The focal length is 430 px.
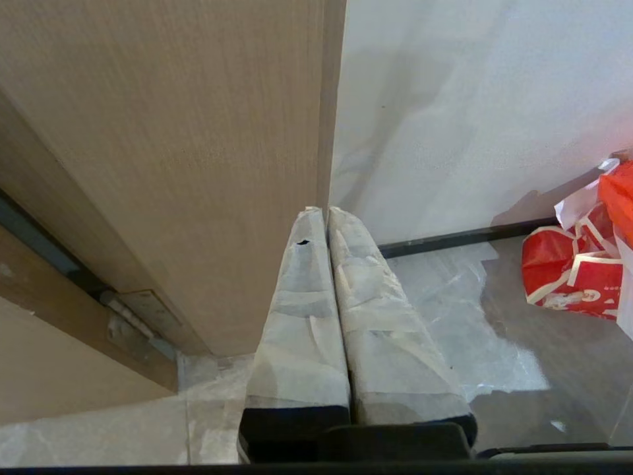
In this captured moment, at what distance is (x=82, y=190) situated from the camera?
30.9 cm

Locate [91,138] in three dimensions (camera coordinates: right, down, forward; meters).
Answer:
(-0.141, -0.062, 0.262)

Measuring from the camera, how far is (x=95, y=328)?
44.4cm

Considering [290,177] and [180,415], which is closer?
[290,177]

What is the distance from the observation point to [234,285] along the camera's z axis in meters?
0.502

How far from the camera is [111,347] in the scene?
476 millimetres

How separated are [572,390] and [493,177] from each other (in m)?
0.412

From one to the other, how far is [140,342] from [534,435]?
66.7 centimetres

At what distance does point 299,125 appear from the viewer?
287 mm

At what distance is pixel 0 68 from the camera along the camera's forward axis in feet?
0.691

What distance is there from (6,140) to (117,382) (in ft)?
1.383

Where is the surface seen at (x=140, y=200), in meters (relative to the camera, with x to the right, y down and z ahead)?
(-0.136, -0.028, 0.325)

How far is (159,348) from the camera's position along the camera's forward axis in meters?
0.664

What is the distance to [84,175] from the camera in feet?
0.949

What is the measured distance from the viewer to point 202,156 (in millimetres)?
295

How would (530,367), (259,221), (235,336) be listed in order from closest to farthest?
(259,221) → (235,336) → (530,367)

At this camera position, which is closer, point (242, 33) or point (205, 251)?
point (242, 33)

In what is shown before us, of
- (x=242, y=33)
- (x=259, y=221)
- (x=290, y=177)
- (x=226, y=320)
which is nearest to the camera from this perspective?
(x=242, y=33)

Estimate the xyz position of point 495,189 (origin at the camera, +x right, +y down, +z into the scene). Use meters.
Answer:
(0.308, -0.084, 0.768)

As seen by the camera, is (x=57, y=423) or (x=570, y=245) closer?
(x=57, y=423)

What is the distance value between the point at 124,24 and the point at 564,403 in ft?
2.876

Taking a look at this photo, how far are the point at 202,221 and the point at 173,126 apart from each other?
11.6 cm

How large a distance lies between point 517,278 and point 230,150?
30.51 inches
